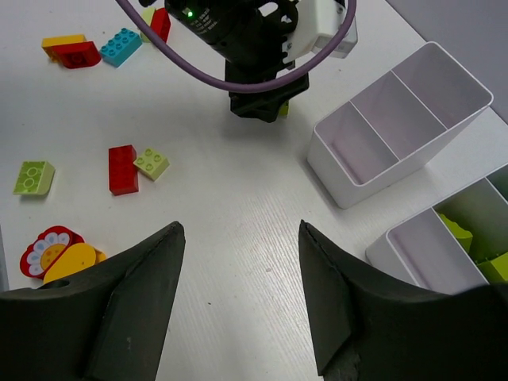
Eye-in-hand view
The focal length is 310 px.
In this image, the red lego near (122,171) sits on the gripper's left.
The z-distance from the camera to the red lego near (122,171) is 40.1 cm.
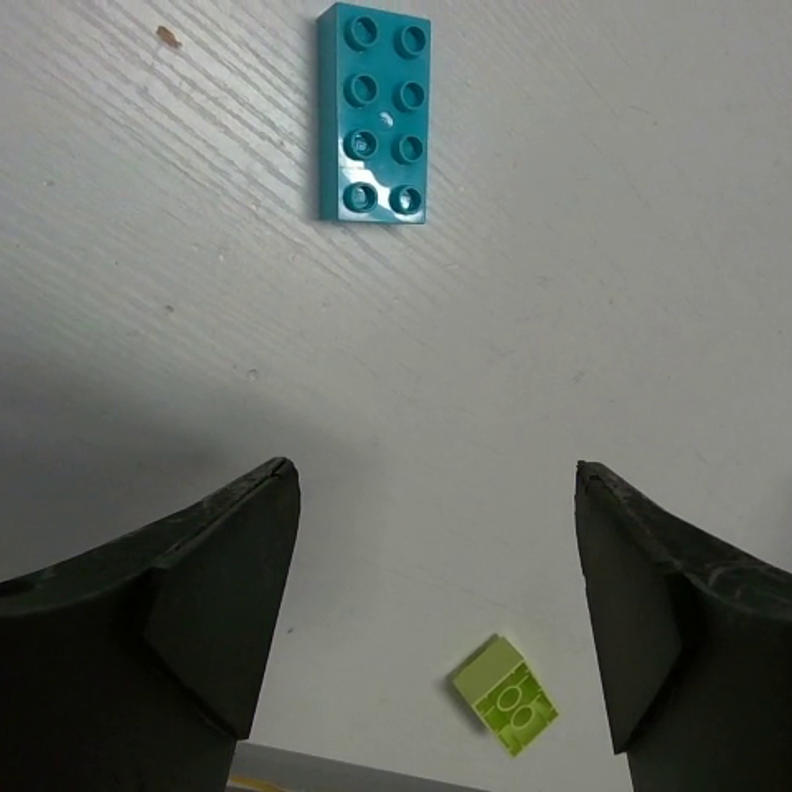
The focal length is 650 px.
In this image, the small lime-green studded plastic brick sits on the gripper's right.
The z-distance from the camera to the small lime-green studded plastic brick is 29.0 cm.
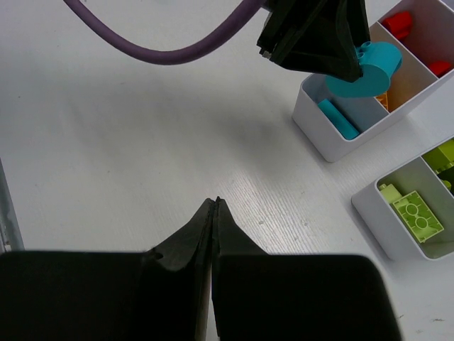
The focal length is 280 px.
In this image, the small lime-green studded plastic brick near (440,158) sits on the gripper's right.
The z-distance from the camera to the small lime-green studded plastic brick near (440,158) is 27.9 cm.
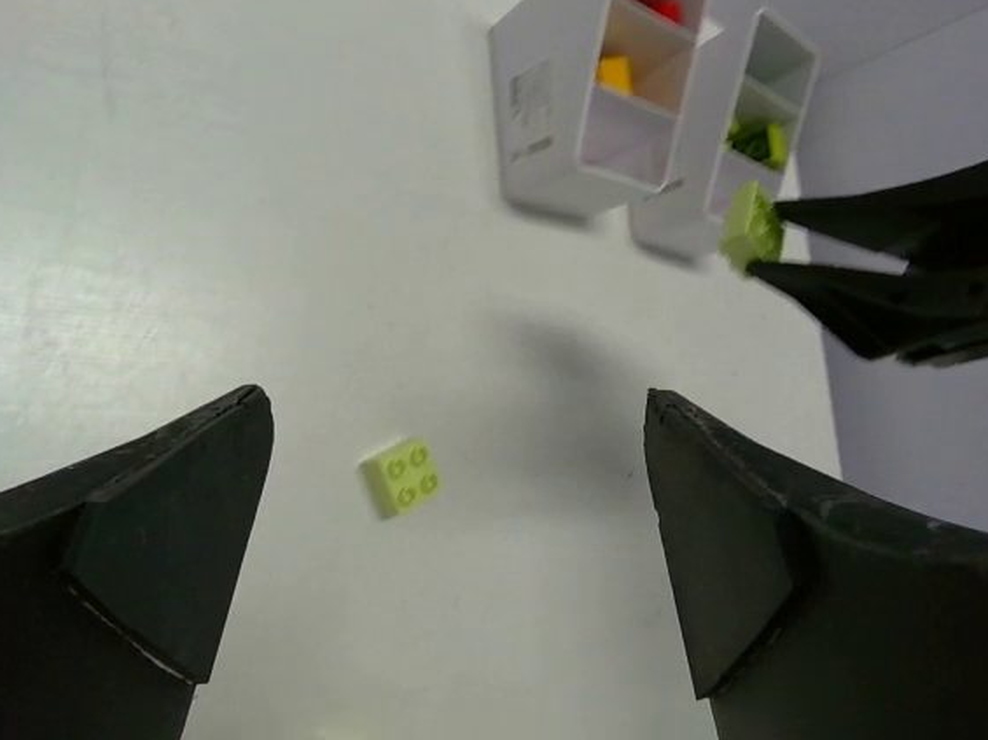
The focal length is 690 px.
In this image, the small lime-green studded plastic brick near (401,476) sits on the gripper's left.
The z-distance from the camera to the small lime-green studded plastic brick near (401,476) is 36.8 cm.
